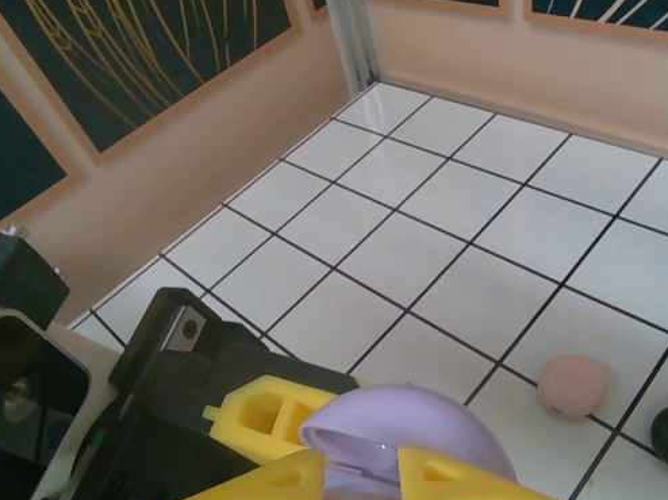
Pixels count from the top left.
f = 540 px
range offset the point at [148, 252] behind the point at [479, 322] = 8.0 in
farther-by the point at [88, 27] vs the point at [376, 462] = 18.6 in
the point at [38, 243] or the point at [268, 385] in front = the point at [268, 385]
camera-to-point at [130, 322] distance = 23.0 in
